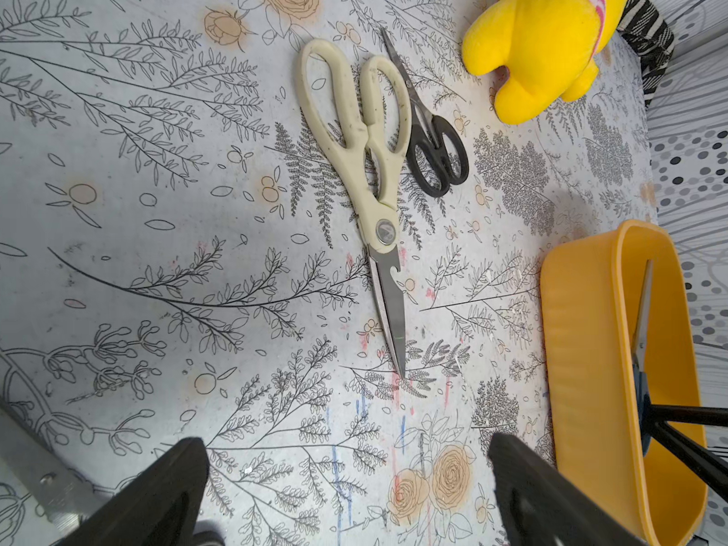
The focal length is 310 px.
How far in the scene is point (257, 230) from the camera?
156 mm

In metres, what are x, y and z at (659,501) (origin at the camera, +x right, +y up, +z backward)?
(0.280, -0.204, -0.314)

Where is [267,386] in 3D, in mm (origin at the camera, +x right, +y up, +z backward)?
(-49, -53, -151)

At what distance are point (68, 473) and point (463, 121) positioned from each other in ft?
1.03

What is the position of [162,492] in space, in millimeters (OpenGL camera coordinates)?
(-50, -51, -72)

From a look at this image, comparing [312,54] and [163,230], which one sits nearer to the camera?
[163,230]

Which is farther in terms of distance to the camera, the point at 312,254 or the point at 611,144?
the point at 611,144

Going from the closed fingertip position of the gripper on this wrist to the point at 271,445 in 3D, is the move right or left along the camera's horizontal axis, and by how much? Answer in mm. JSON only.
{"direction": "left", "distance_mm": 39}

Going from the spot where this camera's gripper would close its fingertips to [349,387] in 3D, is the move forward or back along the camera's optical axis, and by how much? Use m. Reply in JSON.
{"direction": "forward", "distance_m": 0.083}

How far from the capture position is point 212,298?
141 millimetres

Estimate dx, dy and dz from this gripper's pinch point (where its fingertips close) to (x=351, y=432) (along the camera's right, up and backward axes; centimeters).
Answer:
(-0.1, -3.5, -8.1)

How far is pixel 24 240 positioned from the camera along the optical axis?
105mm

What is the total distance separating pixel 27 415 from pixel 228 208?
0.11m

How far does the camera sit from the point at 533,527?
7.9cm

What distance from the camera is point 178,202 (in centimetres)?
13.6

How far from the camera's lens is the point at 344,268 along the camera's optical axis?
185mm

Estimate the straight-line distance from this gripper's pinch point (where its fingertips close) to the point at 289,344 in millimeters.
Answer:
75

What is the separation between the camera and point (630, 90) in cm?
51.6

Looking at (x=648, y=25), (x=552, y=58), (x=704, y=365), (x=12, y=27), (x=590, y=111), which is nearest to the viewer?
(x=12, y=27)

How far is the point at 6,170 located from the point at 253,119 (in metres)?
0.10

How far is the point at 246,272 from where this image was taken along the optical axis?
15.1cm

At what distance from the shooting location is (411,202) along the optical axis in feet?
0.73

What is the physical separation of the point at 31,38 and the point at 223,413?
163 millimetres

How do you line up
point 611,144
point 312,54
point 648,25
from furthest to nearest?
point 648,25 > point 611,144 > point 312,54

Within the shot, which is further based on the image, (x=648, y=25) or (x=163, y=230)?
(x=648, y=25)

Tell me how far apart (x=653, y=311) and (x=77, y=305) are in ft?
1.57

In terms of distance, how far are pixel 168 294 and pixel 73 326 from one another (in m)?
0.03
